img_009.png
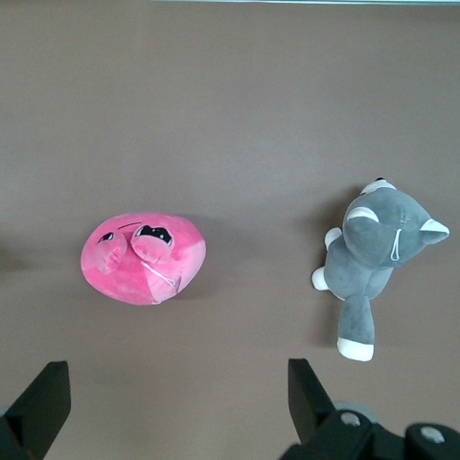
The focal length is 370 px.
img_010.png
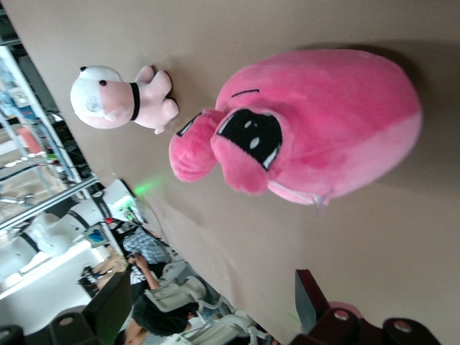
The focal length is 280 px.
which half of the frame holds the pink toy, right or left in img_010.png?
right

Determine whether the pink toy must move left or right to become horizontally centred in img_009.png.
right

